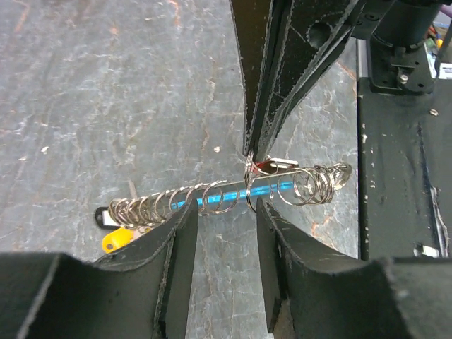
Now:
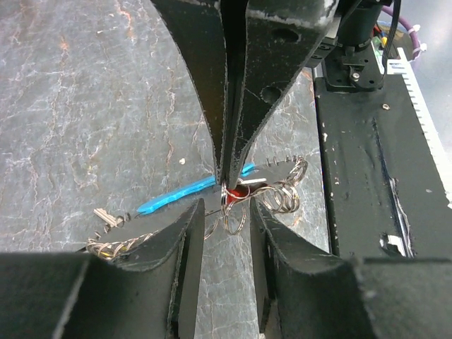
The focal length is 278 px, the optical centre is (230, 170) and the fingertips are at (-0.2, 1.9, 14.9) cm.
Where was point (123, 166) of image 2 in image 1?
[159, 148]
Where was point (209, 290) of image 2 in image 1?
[232, 277]
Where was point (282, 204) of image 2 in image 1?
[314, 194]
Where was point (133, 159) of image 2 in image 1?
[170, 143]
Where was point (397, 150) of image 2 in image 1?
[442, 158]
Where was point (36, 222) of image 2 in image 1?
[76, 192]
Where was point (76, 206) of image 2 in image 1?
[113, 182]
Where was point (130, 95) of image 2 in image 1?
[171, 81]
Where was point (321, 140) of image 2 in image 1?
[360, 141]
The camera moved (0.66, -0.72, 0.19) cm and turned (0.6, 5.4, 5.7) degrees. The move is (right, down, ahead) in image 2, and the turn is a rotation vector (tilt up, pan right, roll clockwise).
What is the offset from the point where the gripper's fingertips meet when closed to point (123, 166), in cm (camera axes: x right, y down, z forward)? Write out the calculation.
In image 1: (159, 148)
Lens distortion: small
With the camera's turn undone = (159, 148) rotated by (-0.6, -5.4, -5.7) degrees = (129, 159)
Shift in y = 159 - 166 = -7 px, too small to triangulate
Depth by eye ≈ 30.0 cm
Right of the camera = (x - centre x) × depth / focal length = (123 - 230) × 30.0 / 278 = -11.5 cm
Down from the camera = (y - centre y) × depth / focal length = (166 - 170) × 30.0 / 278 = -0.4 cm
From the fingertips = (right, down, depth) - fingertips = (-11.5, -0.4, 30.0) - (-0.2, 1.9, 14.9) = (-11.3, -2.3, 15.1) cm
Would closing now pinch that exact spot? no
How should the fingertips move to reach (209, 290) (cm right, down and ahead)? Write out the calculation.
In image 1: (232, 277)
Lens distortion: small
With the camera's turn undone = (232, 277) rotated by (-0.6, -5.4, -5.7) degrees = (217, 281)
Shift in y = 281 - 290 = -9 px, too small to triangulate
Depth by eye ≈ 23.4 cm
Right of the camera = (x - centre x) × depth / focal length = (209 - 230) × 23.4 / 278 = -1.8 cm
Down from the camera = (y - centre y) × depth / focal length = (290 - 170) × 23.4 / 278 = 10.1 cm
From the fingertips = (right, down, depth) - fingertips = (-1.8, 10.1, 23.4) - (-0.2, 1.9, 14.9) = (-1.6, 8.2, 8.5) cm
Would closing now pinch that exact spot? no
